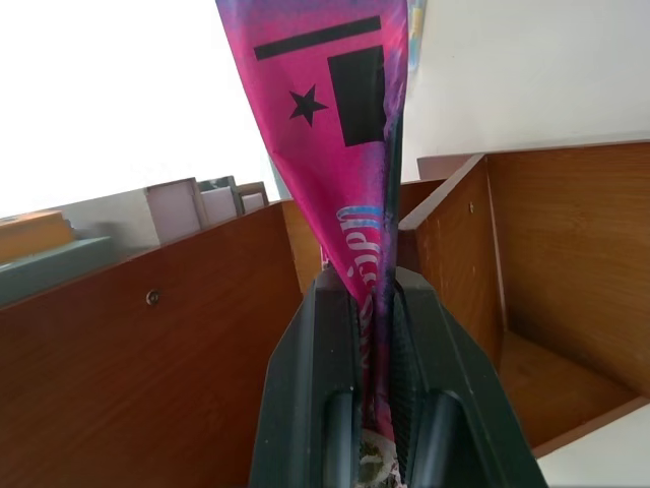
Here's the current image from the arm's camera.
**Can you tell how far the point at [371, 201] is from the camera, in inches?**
2.8 in.

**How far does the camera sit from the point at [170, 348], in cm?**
20.4 cm.

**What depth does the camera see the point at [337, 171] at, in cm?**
7.1 cm.

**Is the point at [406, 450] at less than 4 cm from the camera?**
No.

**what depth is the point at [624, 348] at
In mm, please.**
239 mm.

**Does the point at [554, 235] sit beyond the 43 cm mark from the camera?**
No.

